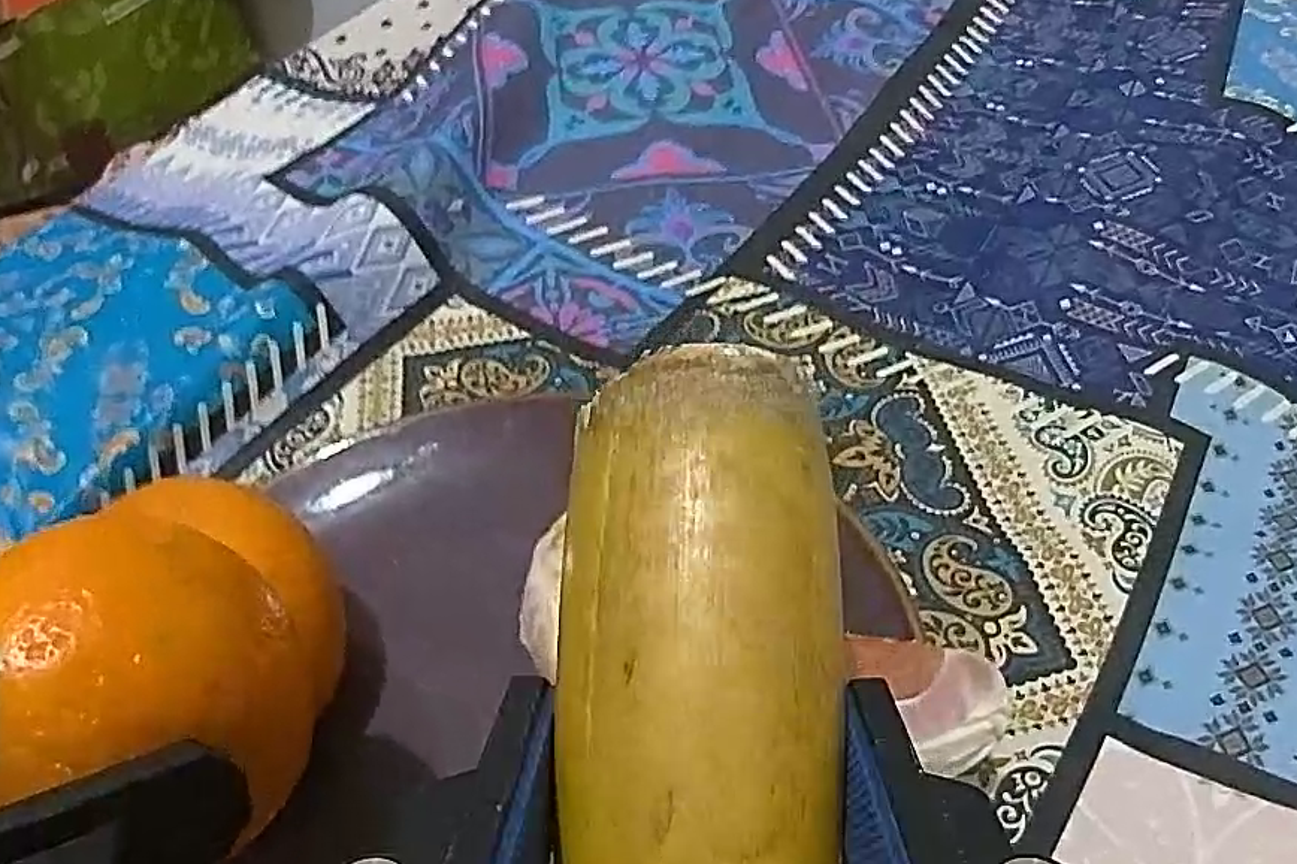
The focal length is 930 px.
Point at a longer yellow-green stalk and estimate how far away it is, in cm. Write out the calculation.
Location: (703, 549)
Endpoints: (556, 773), (838, 779)
Apparent size = sqrt((838 - 556)**2 + (779 - 773)**2) = 282 px
True size ~ 3.2 cm
Depth = focal length * true size / apparent size = 930 * 3.2 / 282 = 10.6 cm
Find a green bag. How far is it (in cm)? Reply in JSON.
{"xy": [147, 42], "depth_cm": 112.7}
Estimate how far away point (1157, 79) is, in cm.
33.4
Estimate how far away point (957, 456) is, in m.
0.25
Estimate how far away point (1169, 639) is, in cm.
19.5
